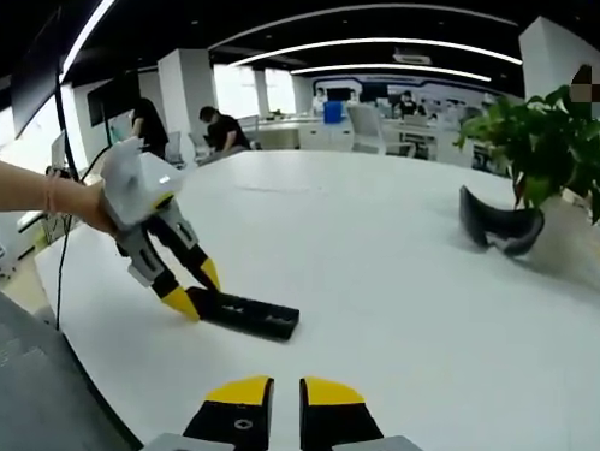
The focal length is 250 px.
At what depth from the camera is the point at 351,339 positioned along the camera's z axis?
0.228 metres

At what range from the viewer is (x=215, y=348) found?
22.5 centimetres

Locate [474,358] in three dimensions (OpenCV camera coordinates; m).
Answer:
(0.177, 0.124, 0.181)

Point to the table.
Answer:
[473,343]

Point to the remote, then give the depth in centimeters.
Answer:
(245, 315), 24.8 centimeters

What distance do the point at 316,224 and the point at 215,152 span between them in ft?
7.933

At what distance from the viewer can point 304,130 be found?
2.800m

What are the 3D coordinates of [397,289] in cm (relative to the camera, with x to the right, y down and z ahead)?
(12.0, 7.5, 28.7)

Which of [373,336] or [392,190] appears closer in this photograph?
[373,336]

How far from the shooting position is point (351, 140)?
2.496 m

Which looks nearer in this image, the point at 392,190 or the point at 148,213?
the point at 148,213

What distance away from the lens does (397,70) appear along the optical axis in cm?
495.5

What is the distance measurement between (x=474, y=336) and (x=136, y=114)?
2.855 meters

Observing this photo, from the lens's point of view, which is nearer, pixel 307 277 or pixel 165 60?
pixel 307 277

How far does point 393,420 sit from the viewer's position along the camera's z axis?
146 mm

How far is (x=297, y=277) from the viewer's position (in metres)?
0.324

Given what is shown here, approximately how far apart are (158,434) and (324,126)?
10.063 ft

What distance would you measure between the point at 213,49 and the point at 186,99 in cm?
132.2

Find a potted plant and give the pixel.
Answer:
(544, 143)

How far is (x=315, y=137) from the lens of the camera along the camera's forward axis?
2742 millimetres
